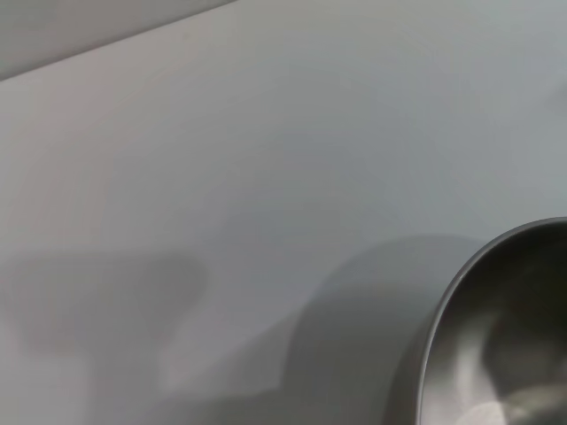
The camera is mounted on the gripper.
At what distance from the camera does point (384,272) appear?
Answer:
Around 12.8 inches.
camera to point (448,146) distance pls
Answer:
Its depth is about 14.9 inches.
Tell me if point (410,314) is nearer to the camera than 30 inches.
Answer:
yes
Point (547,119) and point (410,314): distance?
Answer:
That's roughly 7.8 inches.
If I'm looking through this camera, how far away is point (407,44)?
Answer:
Somewhere near 16.5 inches.
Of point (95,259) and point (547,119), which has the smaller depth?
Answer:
Closer: point (95,259)
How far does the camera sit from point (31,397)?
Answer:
10.5 inches, roughly.
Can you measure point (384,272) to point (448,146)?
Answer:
Just about 4.4 inches.
